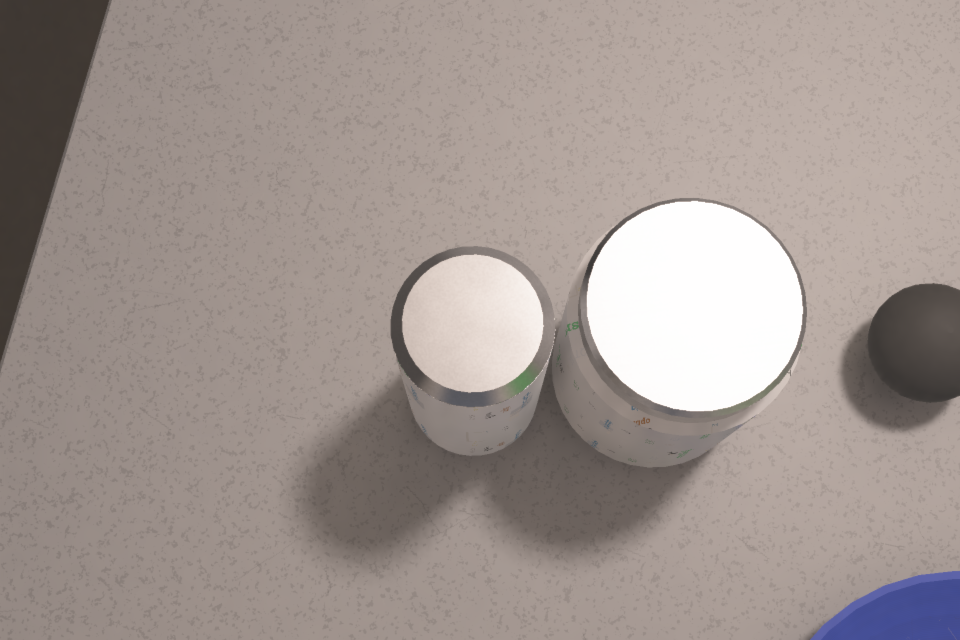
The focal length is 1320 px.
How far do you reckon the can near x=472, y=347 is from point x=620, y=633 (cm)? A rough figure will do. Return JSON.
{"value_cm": 17}

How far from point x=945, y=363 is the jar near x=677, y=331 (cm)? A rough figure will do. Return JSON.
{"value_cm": 14}

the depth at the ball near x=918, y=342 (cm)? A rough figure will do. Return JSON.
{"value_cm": 51}

